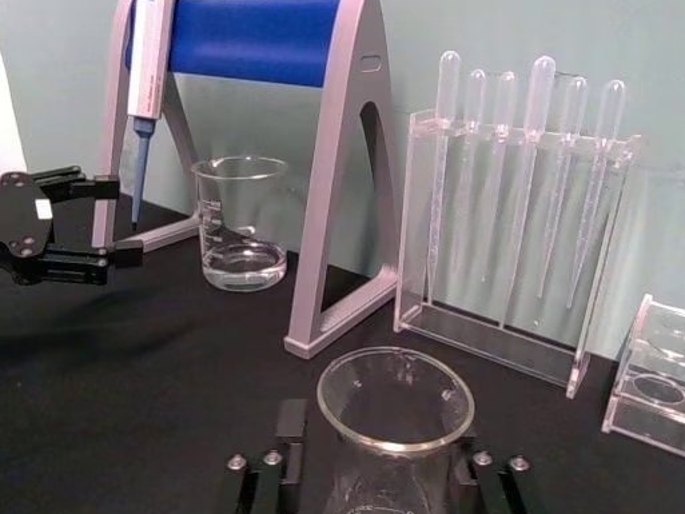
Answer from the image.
Query: Between the pipette at pixel (144, 58) and the spot at (144, 309), what's the distance? (Unit: millimeters)
Result: Estimated: 224 mm.
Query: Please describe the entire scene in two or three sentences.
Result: A black work surface holds laboratory equipment, including a glass beaker containing clear liquid, a grey and blue stand with a micropipette, and a clear rack holding six plastic transfer pipettes. In the foreground, an empty glass beaker sits between the black jaws of a gripper, while another black gripper is visible at the left. Part of another clear rack appears at the right edge, and a pale wall forms the background.
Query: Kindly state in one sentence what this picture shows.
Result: The picture shows a laboratory-style setup on a black surface, with glass beakers, pipettes, clear racks and black robotic grippers.
Query: camera to the spot at (11, 146) longer than camera to the pipette at pixel (144, 58)? Return a boolean.
Result: true
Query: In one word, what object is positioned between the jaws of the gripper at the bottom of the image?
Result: Beaker
